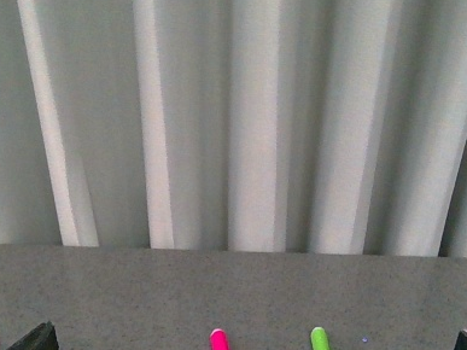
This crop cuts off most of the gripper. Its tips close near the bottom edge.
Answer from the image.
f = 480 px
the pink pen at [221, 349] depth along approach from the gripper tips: 269 mm.
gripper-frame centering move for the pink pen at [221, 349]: 2 mm to the right, 261 mm down.
